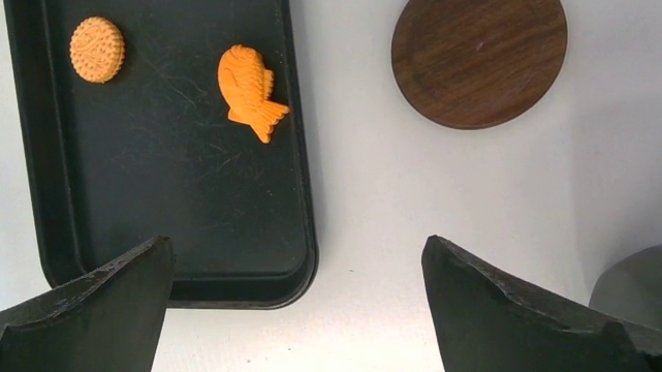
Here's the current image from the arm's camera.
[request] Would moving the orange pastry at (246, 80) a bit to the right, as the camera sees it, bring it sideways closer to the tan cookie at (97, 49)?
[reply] No.
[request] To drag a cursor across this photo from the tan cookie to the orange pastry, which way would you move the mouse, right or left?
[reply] Right.
